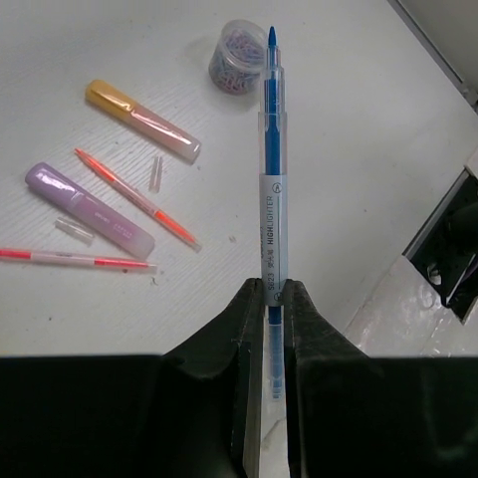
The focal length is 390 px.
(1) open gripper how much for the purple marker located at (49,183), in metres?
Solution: About 0.025 metres across.
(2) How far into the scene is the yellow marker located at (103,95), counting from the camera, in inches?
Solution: It's roughly 14.6 inches from the lens.
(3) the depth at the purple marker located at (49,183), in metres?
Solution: Around 0.331 metres.
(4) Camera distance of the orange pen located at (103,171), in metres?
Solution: The depth is 0.363 metres.
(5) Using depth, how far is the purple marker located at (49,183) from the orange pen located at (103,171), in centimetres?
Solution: roughly 4.7 centimetres
